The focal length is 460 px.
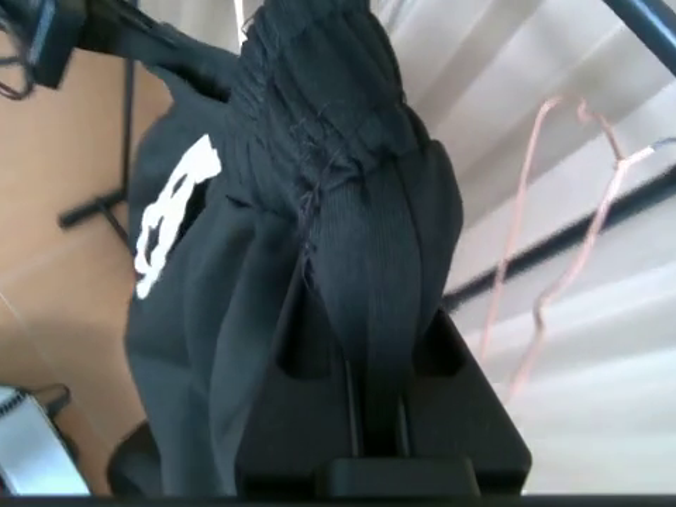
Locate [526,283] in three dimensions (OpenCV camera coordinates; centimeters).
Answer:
(40.9, 6.7, 100.8)

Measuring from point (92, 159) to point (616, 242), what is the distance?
132.8 cm

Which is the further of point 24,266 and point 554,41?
point 24,266

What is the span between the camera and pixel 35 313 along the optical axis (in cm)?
111.2

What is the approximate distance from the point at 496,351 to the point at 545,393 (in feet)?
0.501

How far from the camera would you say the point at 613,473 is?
1139 millimetres

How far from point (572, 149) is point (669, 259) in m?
0.244

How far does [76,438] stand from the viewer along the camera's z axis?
41.55 inches

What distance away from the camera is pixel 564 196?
0.815 metres

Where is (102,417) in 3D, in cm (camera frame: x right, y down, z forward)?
(-58.3, 40.6, 109.2)

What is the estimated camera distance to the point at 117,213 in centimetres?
128.2

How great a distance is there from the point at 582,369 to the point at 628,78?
65.7cm

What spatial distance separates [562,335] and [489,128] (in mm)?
505

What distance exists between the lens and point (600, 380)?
1022 mm

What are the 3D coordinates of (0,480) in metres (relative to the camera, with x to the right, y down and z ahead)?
(-0.603, 0.407, 0.776)

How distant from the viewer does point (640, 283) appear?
823 millimetres

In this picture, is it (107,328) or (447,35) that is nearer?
(447,35)

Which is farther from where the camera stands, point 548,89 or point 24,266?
point 24,266

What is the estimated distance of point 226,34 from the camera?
3.701ft

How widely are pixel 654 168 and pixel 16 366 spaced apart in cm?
135.7

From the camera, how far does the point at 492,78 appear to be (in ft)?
2.527
